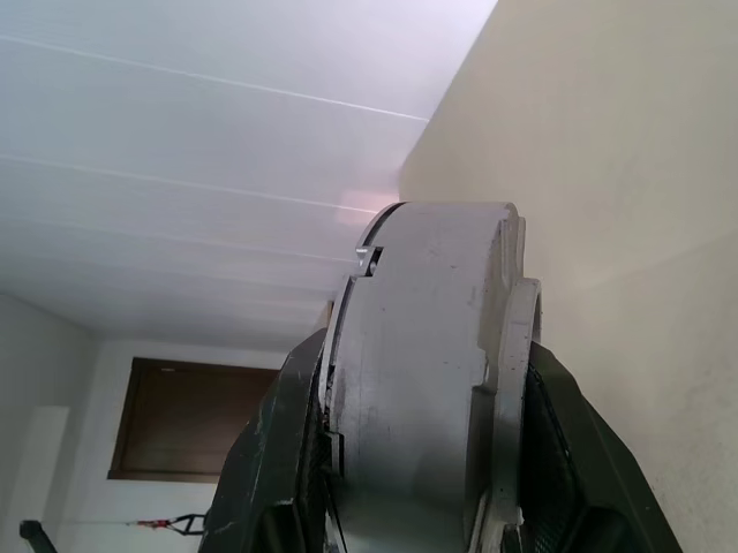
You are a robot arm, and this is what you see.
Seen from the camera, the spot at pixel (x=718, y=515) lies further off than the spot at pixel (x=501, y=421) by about 129 millimetres.
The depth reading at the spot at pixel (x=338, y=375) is 71 millimetres.
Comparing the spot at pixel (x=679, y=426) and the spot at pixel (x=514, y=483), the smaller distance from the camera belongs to the spot at pixel (x=514, y=483).
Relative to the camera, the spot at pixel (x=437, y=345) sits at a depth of 69 millimetres.
